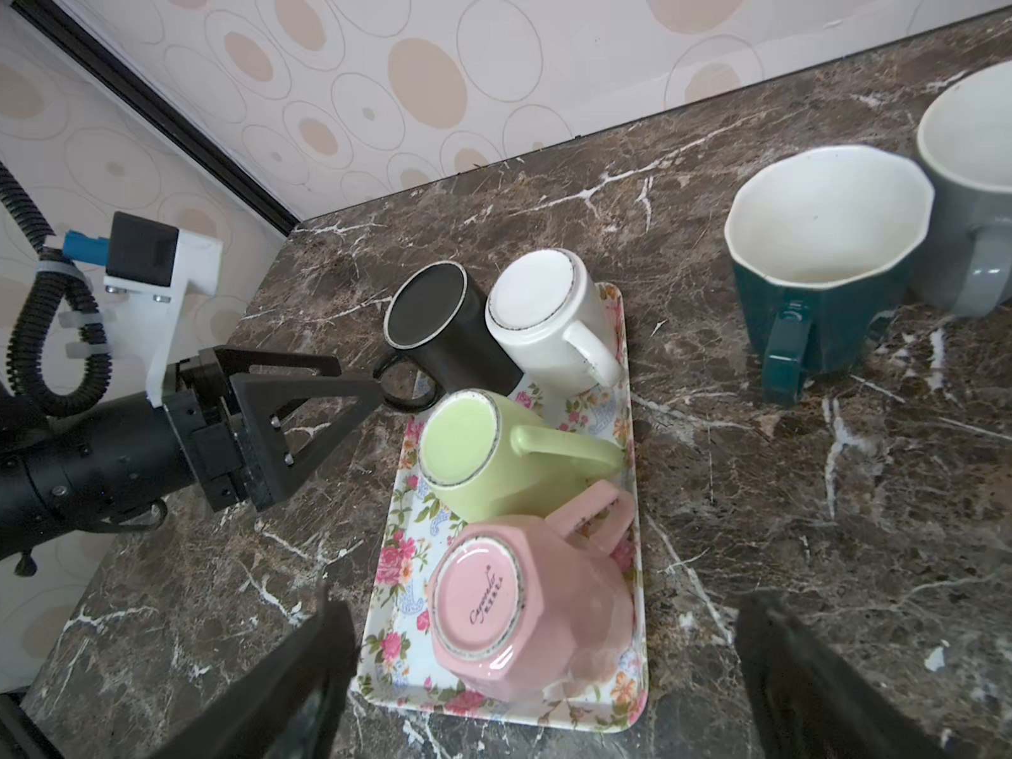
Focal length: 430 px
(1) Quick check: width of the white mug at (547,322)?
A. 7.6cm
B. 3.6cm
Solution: A
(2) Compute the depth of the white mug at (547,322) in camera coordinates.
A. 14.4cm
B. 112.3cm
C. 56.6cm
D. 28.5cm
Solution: D
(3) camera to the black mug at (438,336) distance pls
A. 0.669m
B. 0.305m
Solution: B
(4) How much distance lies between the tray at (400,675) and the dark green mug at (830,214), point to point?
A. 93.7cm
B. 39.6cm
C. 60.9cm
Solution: B
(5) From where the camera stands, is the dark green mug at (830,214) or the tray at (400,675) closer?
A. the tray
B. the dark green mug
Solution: B
